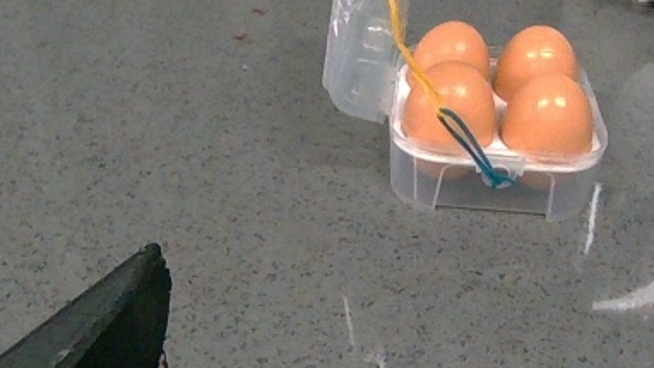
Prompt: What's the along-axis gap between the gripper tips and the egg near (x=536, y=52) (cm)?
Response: 22.6

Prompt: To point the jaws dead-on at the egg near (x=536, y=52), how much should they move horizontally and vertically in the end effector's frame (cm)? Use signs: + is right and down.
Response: (6.4, 6.4)

